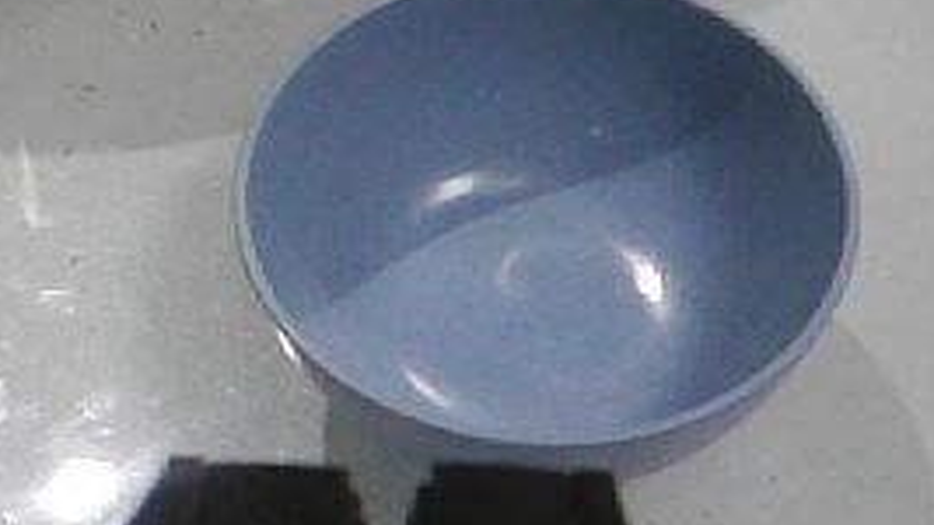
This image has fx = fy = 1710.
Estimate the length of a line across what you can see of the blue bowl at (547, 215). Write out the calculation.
Physical size: about 13.3 cm
Opposite edges: (243, 217), (855, 217)
Size in the image = 855 - 243 = 612 px
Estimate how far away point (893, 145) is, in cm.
45.0
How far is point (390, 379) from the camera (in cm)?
40.5
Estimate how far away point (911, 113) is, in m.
0.456
